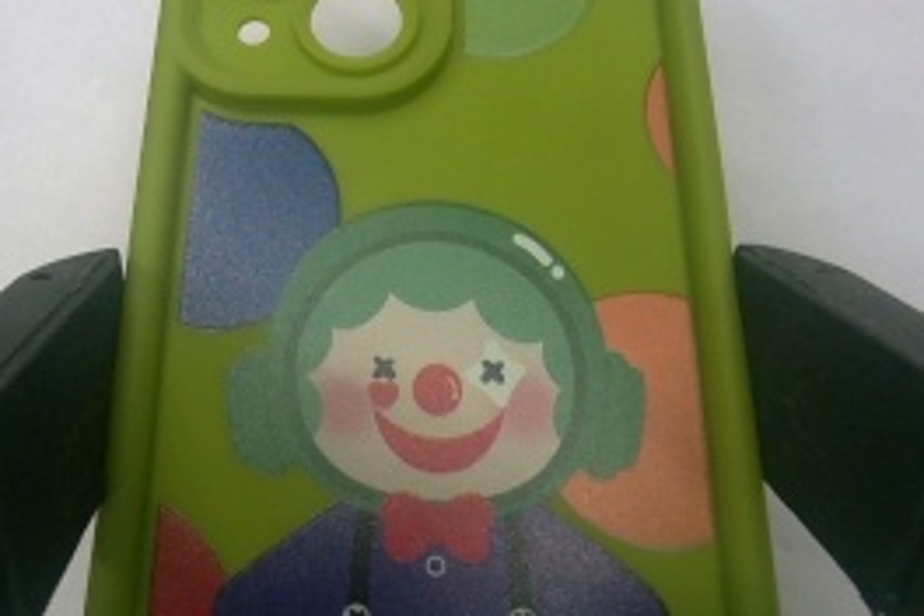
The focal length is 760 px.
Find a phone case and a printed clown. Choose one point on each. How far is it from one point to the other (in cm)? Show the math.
Phone case: at (435, 526), depth ≈ 7.7 cm
Printed clown: at (439, 610), depth ≈ 7.4 cm
Gap in the image plane ≈ 0.8 cm
Depth gap = 7.7 - 7.4 = 0.3 cm
Distance = sqrt(gap in the image plane^2 + depth gap^2) = sqrt(0.8^2 + 0.3^2) = 0.9 cm
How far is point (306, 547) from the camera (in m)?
0.077
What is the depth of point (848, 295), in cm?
7.4
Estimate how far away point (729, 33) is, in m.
0.142
